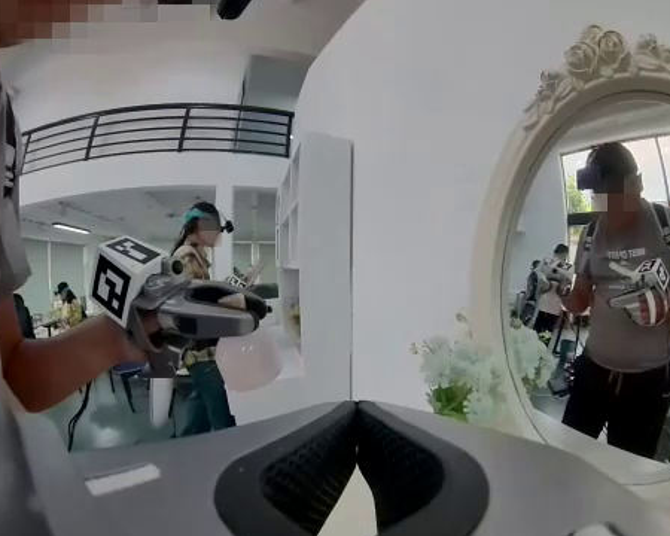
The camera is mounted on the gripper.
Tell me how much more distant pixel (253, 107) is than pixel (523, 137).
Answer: 105.6 inches.
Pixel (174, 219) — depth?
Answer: 140.9 inches.
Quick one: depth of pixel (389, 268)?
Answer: 29.3 inches.
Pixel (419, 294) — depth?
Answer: 23.4 inches.
